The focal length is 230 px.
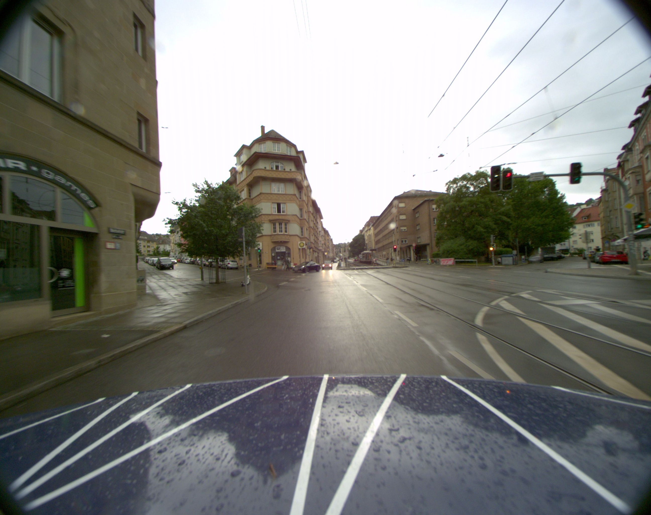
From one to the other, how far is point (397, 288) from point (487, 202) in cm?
3419

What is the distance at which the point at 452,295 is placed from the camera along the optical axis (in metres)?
9.12

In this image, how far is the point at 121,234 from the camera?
22.9ft

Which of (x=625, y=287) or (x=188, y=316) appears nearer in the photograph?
(x=188, y=316)

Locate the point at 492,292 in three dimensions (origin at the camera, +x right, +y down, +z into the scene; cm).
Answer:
(675, 133, 928)

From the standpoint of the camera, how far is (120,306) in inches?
270

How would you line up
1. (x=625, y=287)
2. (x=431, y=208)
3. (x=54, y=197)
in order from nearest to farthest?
(x=54, y=197) < (x=625, y=287) < (x=431, y=208)

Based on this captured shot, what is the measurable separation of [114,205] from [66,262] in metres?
1.95

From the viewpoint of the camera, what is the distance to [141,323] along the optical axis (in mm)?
5921

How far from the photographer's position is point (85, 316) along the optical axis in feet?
20.2

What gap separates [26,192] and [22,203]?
0.89 ft

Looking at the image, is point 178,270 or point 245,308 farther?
point 178,270

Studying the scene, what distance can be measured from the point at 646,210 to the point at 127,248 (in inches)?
2005

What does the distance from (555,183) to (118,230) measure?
2955 inches

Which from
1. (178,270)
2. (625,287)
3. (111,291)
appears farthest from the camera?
(178,270)

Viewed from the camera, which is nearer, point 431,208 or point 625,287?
point 625,287

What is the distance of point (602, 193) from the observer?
5340cm

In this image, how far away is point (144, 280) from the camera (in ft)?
32.9

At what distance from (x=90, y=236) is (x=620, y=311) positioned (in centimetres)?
1402

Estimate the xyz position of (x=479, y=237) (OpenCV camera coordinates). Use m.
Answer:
(24.33, -3.61, 36.46)

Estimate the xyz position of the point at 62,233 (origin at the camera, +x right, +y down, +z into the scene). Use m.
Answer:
(-6.38, -0.64, 5.53)

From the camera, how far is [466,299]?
8.16 m

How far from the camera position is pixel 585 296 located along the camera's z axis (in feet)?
26.4
